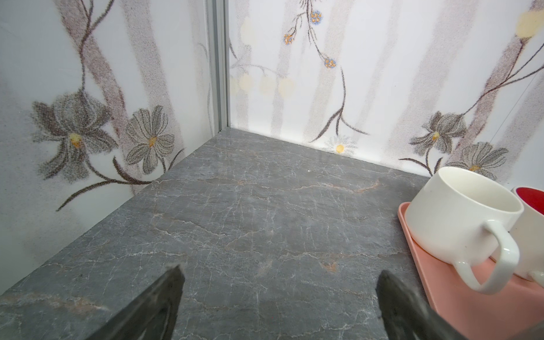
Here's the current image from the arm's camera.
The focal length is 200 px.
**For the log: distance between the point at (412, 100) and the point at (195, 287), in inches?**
Looks like 19.0 in.

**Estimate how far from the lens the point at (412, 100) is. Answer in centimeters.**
The depth is 39.2 cm.

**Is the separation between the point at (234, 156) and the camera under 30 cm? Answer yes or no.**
no

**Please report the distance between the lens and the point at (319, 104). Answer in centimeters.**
The point at (319, 104) sits about 45.0 cm away.

